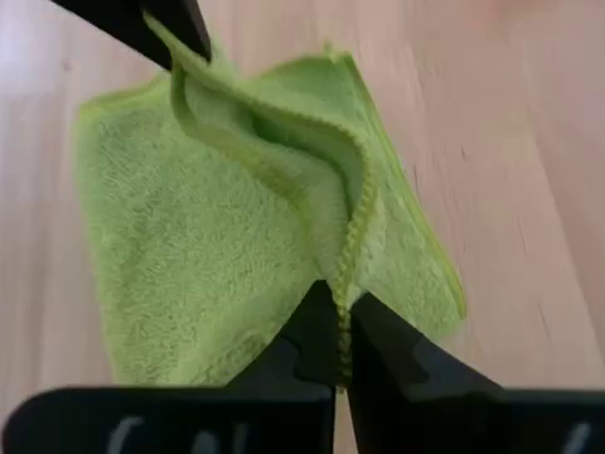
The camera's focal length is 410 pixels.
Q1. how far the point at x=81, y=368 from the point at x=10, y=194
(Unit: mm) Roughly is fine.
A1. 98

Q2. Is it the point at x=204, y=357 or the point at x=335, y=91 that's farther from the camera?
A2. point at x=335, y=91

Q3. Estimate the camera's range to the point at x=81, y=368. (Unit: mm) Roughly is fine.
A3. 179

